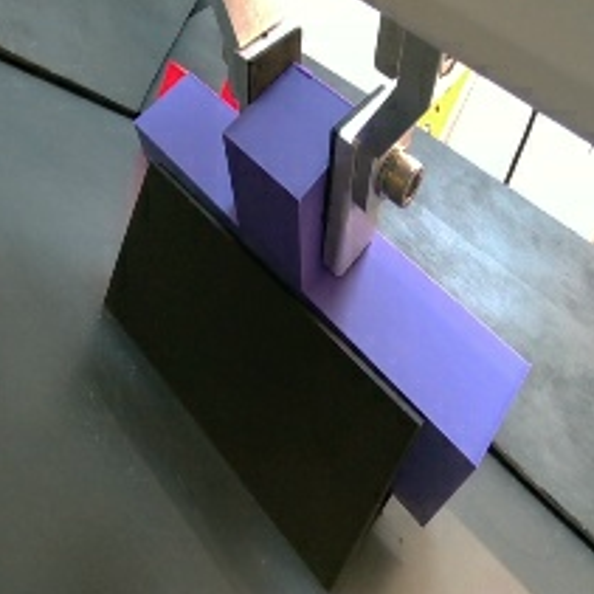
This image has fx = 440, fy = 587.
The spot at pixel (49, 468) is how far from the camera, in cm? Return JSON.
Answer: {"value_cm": 11}
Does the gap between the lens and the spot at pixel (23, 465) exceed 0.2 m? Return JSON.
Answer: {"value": false}
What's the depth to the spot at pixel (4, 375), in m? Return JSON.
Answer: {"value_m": 0.12}
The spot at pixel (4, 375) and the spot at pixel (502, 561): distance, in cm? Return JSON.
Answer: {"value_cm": 22}
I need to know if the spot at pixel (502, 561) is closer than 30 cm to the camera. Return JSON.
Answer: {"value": true}
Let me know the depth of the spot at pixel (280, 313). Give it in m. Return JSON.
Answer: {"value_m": 0.14}
